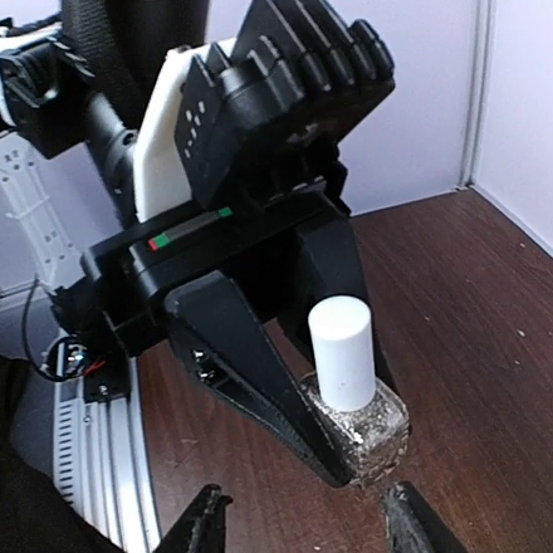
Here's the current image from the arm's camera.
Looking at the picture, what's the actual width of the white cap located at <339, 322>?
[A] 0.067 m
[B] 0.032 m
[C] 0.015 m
C
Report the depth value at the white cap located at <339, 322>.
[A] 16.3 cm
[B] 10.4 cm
B
